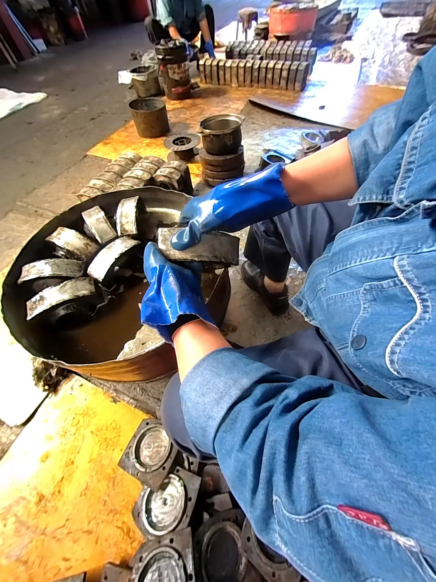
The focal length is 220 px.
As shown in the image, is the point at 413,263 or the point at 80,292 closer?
the point at 413,263

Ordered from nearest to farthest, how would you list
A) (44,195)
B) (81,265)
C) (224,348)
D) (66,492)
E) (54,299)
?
1. (224,348)
2. (54,299)
3. (81,265)
4. (66,492)
5. (44,195)

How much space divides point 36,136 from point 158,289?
8.496ft

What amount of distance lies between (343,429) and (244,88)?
2794 mm

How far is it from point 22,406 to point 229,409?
0.988 meters

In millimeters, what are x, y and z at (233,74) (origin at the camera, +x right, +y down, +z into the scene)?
(147, -2058, 2065)

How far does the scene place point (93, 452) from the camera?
728 millimetres

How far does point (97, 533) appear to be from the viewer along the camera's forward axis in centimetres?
65.0

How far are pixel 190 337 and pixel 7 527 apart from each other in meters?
0.975

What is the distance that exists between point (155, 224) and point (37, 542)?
3.414 feet

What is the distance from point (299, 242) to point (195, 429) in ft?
1.587

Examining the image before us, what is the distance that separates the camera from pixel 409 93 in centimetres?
24.0

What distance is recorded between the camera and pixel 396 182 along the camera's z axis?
220 mm

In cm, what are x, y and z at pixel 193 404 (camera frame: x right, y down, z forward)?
(-2.6, 12.1, 23.2)

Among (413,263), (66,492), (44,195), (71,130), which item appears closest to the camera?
(413,263)

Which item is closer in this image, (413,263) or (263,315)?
(413,263)

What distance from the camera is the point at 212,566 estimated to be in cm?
55.3

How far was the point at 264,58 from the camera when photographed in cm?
202.3

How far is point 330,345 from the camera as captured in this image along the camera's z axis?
0.366m

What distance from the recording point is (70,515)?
0.669 metres

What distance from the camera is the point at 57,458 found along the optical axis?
73.1cm

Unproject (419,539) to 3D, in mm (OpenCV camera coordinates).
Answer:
(92, 113, 98)

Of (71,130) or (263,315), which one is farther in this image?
(71,130)
